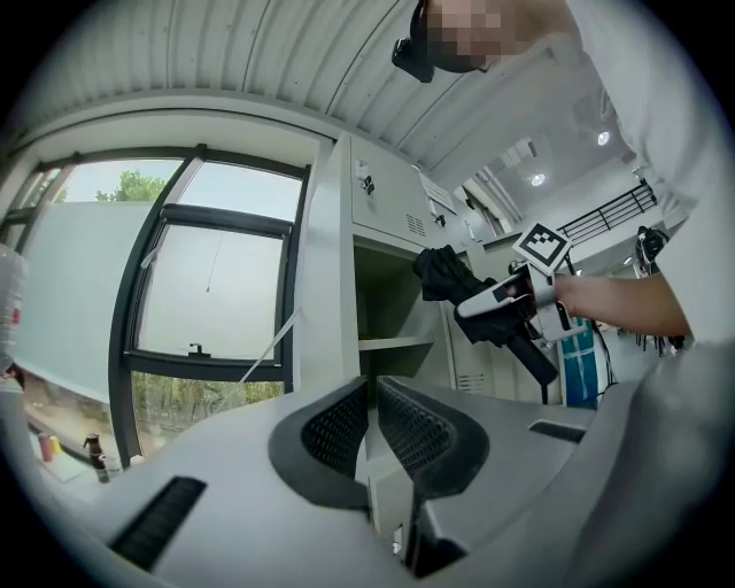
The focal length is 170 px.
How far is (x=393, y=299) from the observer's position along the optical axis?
628 mm

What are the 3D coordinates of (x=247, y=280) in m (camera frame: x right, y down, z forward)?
(-0.650, -0.070, 0.812)

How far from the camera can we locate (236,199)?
0.90 metres

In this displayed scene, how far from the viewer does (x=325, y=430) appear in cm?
6.3

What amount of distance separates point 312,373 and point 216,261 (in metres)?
0.84

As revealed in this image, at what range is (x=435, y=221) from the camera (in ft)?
1.81

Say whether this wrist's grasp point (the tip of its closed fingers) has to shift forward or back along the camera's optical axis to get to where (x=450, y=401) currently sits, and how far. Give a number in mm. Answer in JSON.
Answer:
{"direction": "back", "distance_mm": 42}

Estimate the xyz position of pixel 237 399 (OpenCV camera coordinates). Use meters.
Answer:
(-0.639, 0.509, 0.640)

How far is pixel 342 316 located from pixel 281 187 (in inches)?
52.52

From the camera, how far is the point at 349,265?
316 mm

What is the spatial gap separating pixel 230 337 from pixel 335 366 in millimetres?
765

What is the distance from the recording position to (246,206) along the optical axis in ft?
3.05

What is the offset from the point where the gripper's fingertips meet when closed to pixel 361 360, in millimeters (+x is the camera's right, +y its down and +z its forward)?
(-43, 227, 593)

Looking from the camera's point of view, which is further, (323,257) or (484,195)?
(484,195)

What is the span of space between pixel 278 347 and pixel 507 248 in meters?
0.98

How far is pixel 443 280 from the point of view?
0.27 meters

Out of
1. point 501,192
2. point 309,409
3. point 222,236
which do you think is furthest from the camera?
point 501,192

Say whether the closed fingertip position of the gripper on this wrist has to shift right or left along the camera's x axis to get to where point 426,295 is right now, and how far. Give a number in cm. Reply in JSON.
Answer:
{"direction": "right", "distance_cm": 9.3}

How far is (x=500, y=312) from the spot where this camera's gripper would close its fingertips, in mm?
211

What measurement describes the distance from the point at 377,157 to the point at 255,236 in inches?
32.09

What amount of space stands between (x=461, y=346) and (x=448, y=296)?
18.6 cm

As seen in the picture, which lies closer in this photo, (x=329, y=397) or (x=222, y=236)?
(x=329, y=397)

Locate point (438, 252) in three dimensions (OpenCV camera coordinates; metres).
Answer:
(0.120, -0.074, 0.289)

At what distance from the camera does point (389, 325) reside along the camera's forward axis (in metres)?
0.63

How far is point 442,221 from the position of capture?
21.17 inches

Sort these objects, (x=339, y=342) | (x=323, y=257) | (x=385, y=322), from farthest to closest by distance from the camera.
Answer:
(x=385, y=322) → (x=323, y=257) → (x=339, y=342)
